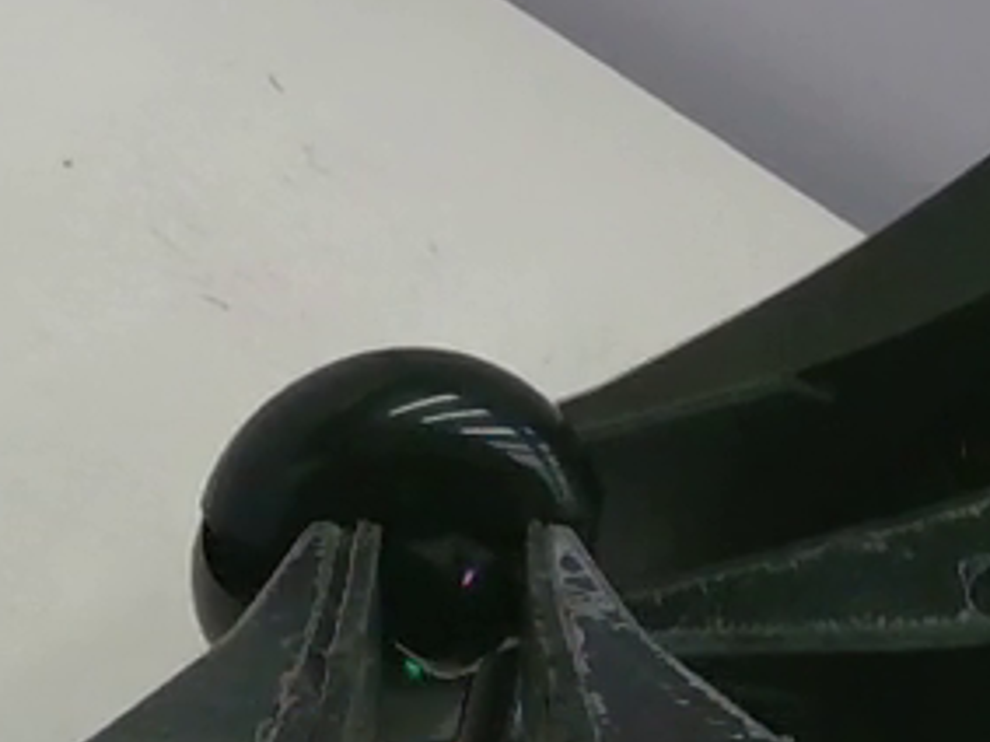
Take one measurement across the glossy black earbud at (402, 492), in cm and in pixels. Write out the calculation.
Real span ≈ 3.0 cm
Opposite edges: (382, 613), (426, 351)
Apparent span = √((426 - 382)² + (613 - 351)²) = 266 px
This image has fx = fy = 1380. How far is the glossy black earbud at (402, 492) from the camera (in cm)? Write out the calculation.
Depth = focal length × real span / apparent span = 1380 × 3.0 / 266 = 15.6 cm
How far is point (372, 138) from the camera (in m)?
0.652
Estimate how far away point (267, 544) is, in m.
0.151
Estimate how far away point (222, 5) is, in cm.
69.1
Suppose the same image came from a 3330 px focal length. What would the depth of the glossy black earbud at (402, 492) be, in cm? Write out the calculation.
Depth = focal length × real span / apparent span = 3330 × 3.0 / 266 = 37.6 cm
